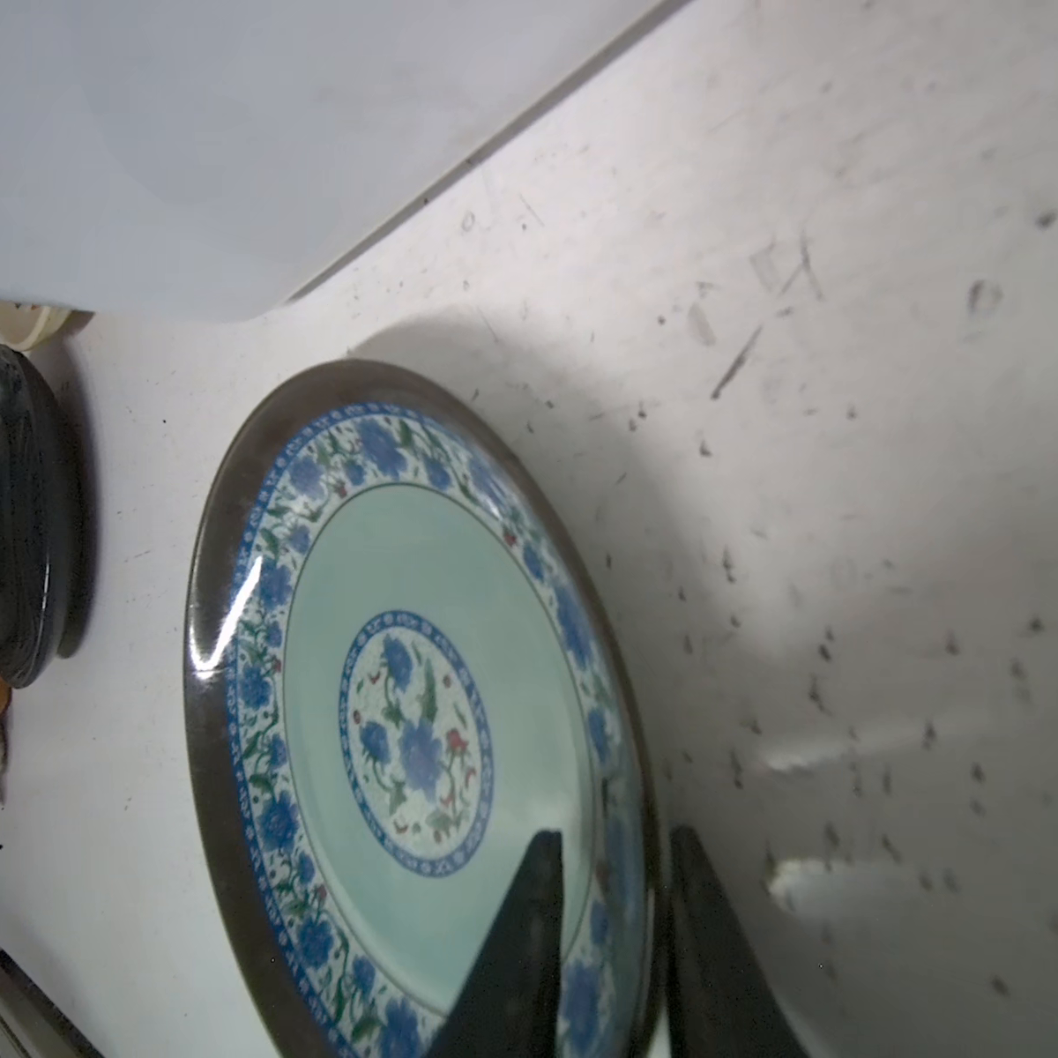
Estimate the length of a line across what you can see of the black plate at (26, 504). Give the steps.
Real span ≈ 13.9 cm
Opposite edges: (23, 355), (27, 685)
Apparent span = √((27 - 23)² + (685 - 355)²) = 330 px
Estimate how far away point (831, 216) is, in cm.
8.0
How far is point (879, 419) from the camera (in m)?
0.08
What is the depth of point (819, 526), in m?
0.08
